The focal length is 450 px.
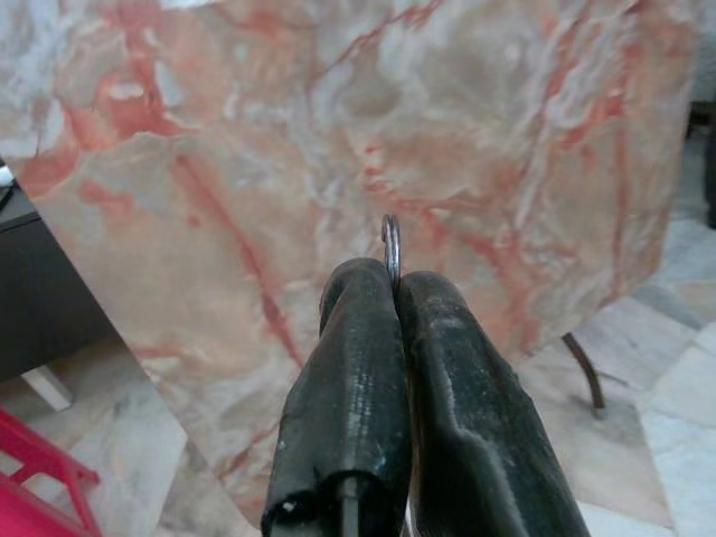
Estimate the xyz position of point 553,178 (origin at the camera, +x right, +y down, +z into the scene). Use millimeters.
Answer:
(274, -117, 617)

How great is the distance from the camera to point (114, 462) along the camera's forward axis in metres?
1.05

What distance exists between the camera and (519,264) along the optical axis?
65.4 cm

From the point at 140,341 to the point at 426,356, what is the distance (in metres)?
0.43

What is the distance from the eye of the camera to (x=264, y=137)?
40.8 centimetres

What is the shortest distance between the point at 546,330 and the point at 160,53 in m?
0.69

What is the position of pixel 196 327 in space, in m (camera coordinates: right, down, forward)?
(-0.158, 0.064, 0.452)

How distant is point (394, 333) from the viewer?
68 mm

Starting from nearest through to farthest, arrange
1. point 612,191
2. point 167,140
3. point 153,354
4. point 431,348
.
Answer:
point 431,348, point 167,140, point 153,354, point 612,191

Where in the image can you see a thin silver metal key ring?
(391,248)

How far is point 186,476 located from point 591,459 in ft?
2.72

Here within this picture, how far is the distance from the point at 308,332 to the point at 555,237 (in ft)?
1.32

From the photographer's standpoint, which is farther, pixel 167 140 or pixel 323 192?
pixel 323 192

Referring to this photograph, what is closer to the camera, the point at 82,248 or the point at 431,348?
the point at 431,348

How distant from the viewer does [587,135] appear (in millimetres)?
618

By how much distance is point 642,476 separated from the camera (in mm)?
802

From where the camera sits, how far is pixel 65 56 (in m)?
0.32

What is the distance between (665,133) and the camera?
0.71m
